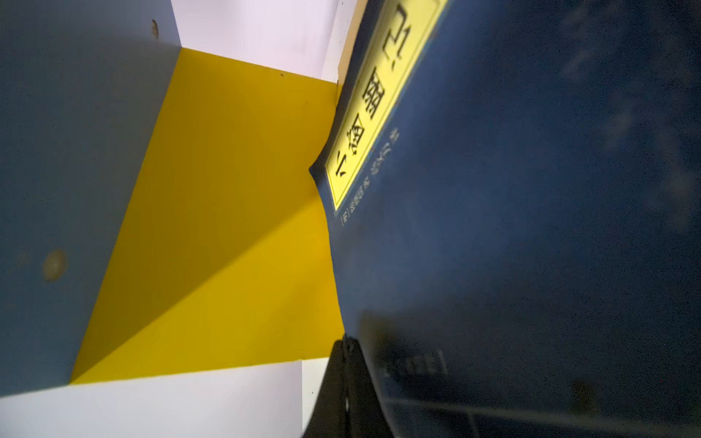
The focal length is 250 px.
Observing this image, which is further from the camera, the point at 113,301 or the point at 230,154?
the point at 230,154

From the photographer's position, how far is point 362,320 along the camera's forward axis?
4.71 inches

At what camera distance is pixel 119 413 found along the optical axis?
0.322m

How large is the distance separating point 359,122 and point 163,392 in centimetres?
43.7

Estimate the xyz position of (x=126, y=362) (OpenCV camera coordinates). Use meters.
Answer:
(-0.093, 0.060, 0.106)

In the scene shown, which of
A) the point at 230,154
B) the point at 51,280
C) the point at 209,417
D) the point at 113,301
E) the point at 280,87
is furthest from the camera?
the point at 209,417

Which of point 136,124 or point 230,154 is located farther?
point 230,154

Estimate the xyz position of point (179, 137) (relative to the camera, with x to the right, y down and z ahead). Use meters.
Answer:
(-0.104, -0.045, 0.156)

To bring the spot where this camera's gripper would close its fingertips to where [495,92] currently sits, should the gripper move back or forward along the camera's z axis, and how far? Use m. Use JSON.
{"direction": "back", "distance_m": 0.040}

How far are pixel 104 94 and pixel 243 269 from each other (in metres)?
0.095

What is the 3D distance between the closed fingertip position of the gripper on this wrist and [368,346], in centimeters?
2.1

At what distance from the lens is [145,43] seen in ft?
0.451

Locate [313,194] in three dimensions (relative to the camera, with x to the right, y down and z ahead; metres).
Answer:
(-0.020, -0.012, 0.164)

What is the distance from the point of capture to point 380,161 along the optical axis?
9.7 centimetres

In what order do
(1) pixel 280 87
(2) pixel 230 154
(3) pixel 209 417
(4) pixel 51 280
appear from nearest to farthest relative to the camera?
(4) pixel 51 280
(2) pixel 230 154
(1) pixel 280 87
(3) pixel 209 417

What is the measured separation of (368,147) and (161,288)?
0.118m

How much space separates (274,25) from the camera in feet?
1.043

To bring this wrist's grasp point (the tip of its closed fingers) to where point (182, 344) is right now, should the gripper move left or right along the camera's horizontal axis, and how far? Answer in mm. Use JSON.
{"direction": "left", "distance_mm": 75}

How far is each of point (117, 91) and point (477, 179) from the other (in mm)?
158

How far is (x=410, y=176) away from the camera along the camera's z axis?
0.268ft

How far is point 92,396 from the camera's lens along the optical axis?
323 millimetres

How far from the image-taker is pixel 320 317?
0.438ft

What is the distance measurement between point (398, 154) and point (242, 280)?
0.101 metres

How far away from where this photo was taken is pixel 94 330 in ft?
0.350

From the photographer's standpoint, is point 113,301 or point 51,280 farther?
point 113,301

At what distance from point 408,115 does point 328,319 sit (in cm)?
10.4

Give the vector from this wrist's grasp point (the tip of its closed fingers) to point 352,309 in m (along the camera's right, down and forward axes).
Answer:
(0.004, -0.004, 0.033)
